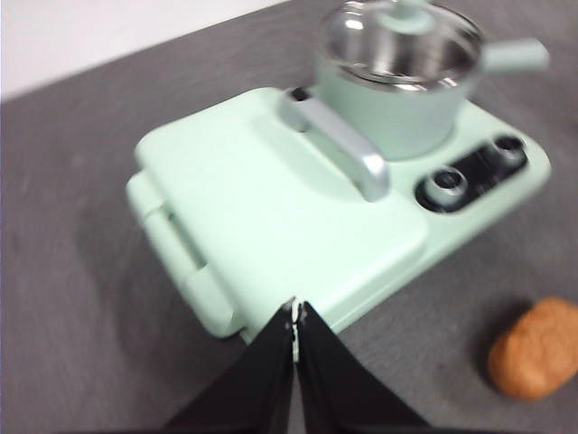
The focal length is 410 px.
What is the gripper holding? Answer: Nothing that can be seen
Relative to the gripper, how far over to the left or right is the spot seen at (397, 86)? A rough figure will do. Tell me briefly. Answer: About 9 centimetres to the right, I think.
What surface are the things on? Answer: They are on a dark grey, flat surface.
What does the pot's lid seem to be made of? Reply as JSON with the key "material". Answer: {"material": "clear glass or plastic"}
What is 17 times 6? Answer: 17 times 6 is 102.
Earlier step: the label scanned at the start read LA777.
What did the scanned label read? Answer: LA777
